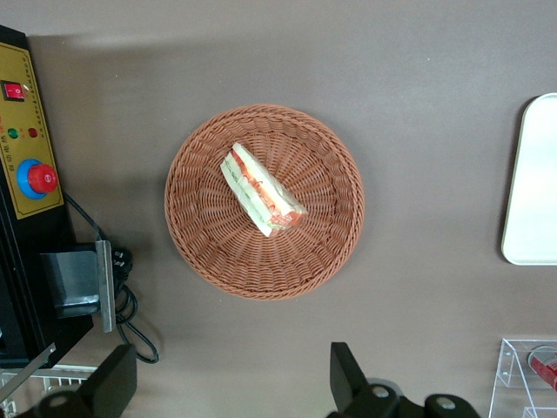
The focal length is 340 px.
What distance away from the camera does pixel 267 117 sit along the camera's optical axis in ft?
1.543

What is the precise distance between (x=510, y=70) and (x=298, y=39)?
30.8cm

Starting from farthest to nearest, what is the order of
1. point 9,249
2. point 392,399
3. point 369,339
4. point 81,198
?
1. point 369,339
2. point 81,198
3. point 9,249
4. point 392,399

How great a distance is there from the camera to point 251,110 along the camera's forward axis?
458mm

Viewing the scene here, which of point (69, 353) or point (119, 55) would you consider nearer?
point (119, 55)

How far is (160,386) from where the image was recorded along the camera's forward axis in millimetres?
644

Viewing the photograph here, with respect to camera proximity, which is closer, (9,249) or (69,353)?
(9,249)

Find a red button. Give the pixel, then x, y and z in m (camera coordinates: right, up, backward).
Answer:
(30, 174), at (-0.355, 0.055, -0.476)

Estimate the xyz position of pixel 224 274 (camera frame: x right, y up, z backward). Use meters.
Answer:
(-0.090, -0.098, -0.537)

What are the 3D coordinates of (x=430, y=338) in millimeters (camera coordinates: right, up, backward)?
(263, -220, -591)

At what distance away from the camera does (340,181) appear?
0.496m

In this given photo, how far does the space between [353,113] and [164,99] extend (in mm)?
287

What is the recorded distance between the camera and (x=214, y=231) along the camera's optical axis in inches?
21.48

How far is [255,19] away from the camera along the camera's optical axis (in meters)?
0.481

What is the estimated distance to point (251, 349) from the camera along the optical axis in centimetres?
61.4

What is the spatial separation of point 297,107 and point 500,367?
575mm

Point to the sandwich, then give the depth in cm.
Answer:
[262,191], 43.8 cm

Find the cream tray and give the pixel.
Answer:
(535, 174)

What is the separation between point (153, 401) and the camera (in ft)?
2.145

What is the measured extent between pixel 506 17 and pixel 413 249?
0.354 metres

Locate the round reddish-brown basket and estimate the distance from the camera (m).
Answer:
(210,236), 0.547 m
